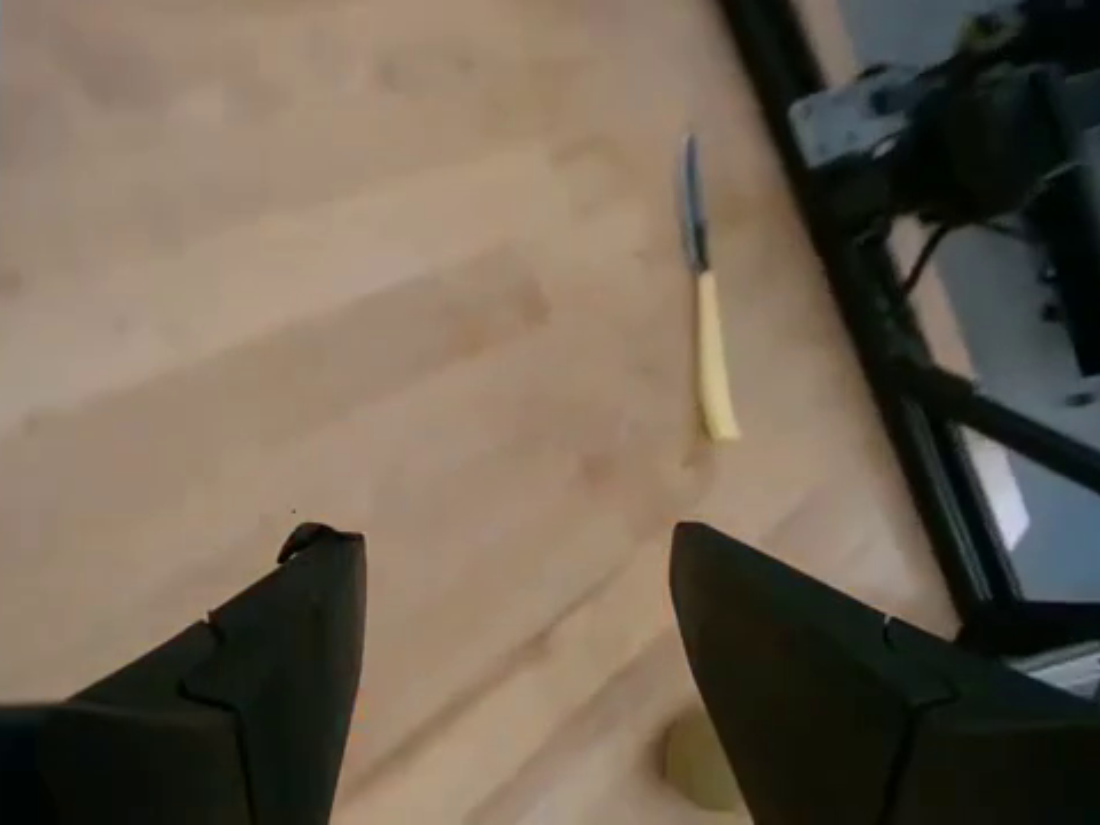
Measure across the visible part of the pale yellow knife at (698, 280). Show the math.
Physical size ≈ 18.5 cm
Edges: (682, 167), (723, 441)
Size in the image = √((723 − 682)² + (441 − 167)²) = 277 px
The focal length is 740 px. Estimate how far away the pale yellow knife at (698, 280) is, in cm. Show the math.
Distance from the camera = focal length × physical size ÷ size in the image = 740 × 18.5 ÷ 277 = 49.4 cm
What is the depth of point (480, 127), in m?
0.405
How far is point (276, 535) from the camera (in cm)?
30.9
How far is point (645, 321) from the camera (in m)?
0.451
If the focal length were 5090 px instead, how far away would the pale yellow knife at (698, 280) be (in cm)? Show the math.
Distance from the camera = focal length × physical size ÷ size in the image = 5090 × 18.5 ÷ 277 = 339.9 cm
